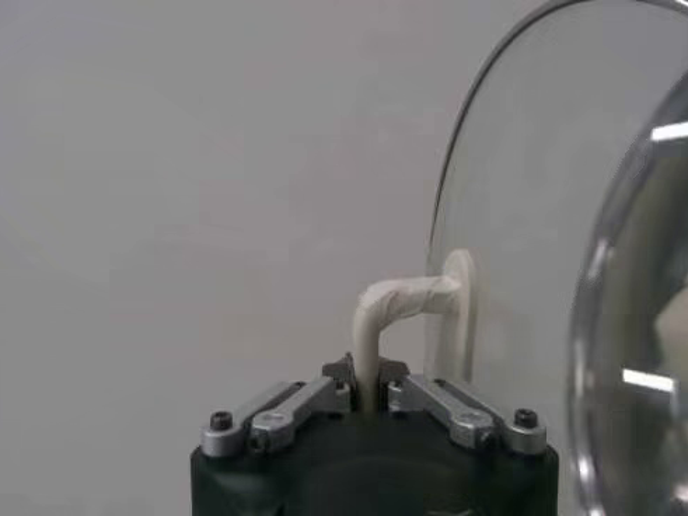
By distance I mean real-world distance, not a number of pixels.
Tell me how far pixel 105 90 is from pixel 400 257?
38.3 cm

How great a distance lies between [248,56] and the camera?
1.661 feet

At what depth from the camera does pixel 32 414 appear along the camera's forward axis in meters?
0.514

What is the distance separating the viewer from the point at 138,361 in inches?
20.05

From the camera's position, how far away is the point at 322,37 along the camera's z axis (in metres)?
0.504

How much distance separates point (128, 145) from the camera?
51.5cm

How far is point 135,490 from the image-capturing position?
0.506 m

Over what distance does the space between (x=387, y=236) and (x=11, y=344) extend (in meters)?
0.448

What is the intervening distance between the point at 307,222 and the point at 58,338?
0.315 meters

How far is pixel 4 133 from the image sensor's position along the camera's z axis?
52.1 centimetres

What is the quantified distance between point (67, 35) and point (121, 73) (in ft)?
0.256

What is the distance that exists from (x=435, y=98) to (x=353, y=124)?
9.2cm

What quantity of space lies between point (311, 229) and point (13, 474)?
438 mm

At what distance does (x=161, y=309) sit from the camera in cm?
50.9

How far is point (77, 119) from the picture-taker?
51.8cm

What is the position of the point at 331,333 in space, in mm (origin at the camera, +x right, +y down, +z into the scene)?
(-14, 82, 506)

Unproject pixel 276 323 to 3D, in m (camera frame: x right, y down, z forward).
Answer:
(-0.074, 0.072, 0.507)

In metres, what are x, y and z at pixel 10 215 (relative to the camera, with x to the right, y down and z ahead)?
(-0.386, -0.049, 0.521)
